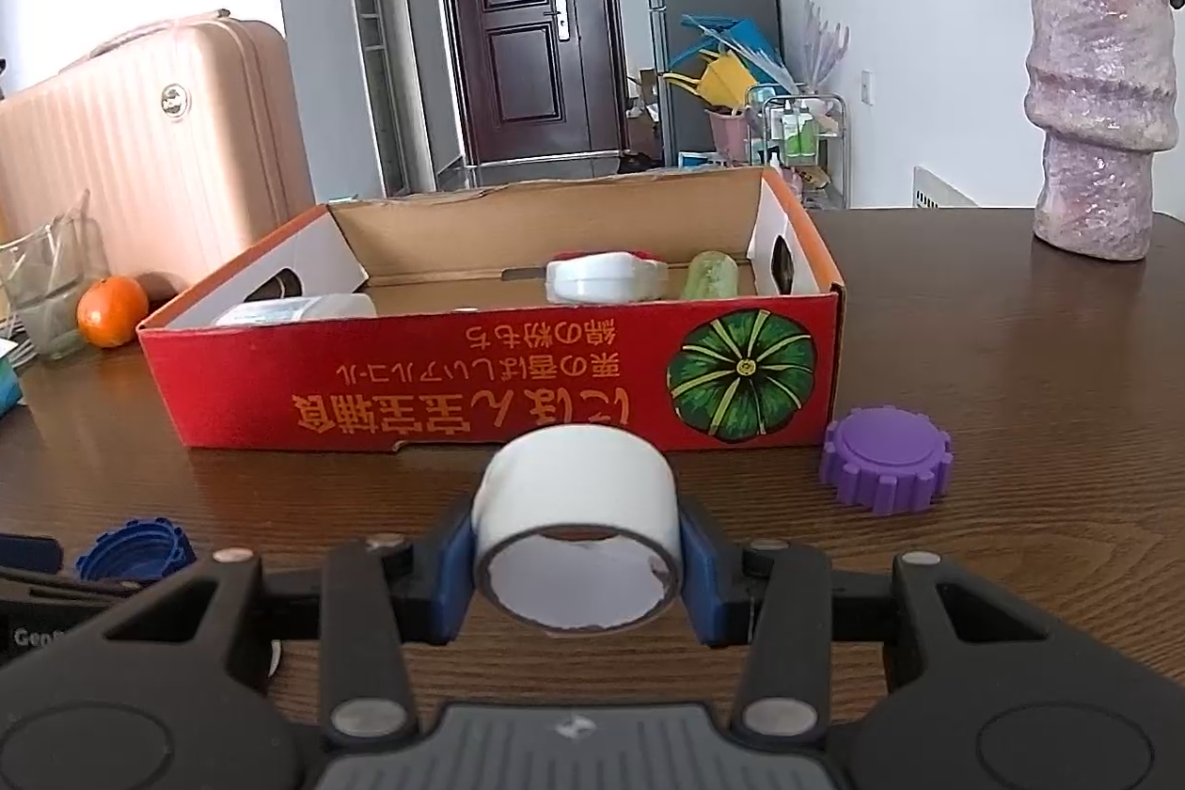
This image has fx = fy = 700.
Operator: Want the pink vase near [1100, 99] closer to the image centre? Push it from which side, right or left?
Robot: right
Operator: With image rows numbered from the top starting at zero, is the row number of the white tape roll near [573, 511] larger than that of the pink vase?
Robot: yes
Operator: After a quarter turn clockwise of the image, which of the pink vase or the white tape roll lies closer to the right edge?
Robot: the pink vase
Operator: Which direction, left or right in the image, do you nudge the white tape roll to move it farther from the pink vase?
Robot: left
